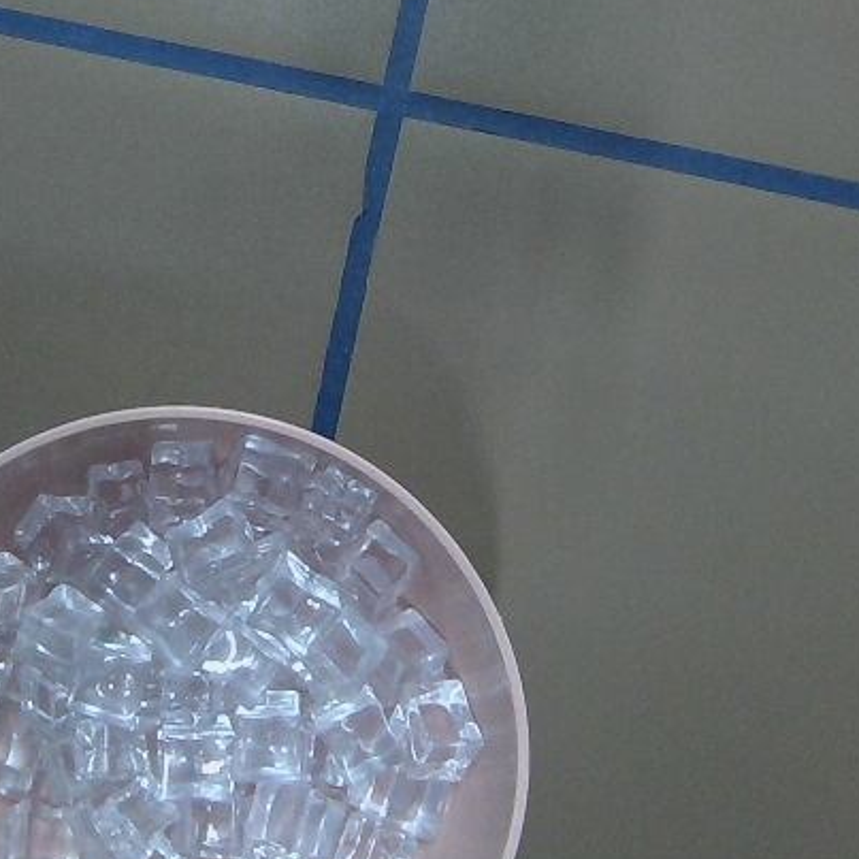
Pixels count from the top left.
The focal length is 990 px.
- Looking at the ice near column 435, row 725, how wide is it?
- 23 millimeters
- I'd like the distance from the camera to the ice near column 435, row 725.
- 322 millimeters
